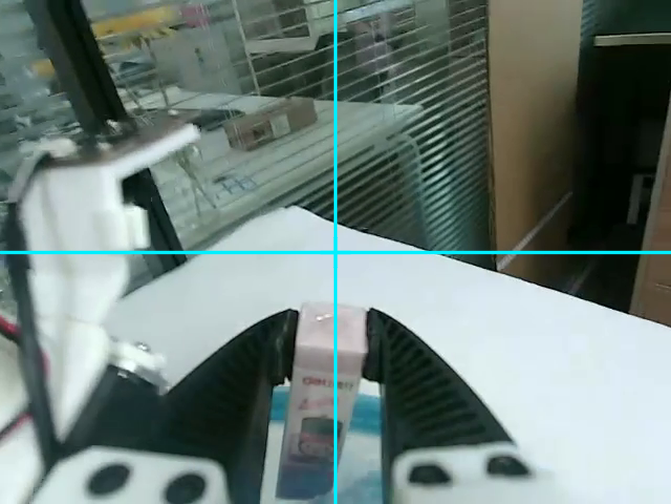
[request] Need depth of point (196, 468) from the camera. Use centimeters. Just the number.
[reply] 7.5
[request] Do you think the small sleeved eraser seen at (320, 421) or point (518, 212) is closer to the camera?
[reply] small sleeved eraser seen at (320, 421)
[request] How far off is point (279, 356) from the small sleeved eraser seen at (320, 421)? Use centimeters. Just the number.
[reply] 2.8
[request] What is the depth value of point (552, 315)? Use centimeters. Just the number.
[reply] 45.3
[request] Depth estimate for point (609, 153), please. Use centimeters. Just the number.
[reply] 177.0
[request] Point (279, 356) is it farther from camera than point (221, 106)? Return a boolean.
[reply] False
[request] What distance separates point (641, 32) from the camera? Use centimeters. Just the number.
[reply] 147.1
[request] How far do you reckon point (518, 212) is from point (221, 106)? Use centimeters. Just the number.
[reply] 96.9
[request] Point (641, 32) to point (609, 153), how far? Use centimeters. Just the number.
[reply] 44.2
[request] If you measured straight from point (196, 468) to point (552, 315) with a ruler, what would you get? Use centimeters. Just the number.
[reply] 43.8
